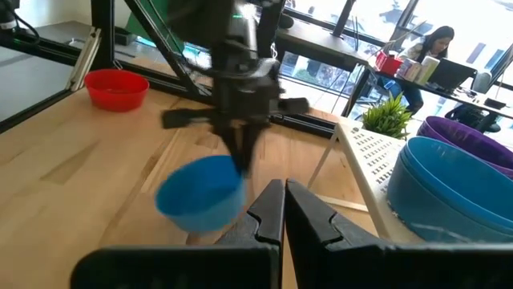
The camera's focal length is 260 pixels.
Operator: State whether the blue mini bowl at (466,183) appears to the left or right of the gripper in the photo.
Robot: right
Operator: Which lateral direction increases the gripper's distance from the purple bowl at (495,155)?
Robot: left
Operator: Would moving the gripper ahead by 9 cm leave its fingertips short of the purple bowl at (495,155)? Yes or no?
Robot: yes
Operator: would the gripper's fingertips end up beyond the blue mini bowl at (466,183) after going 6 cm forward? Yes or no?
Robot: no
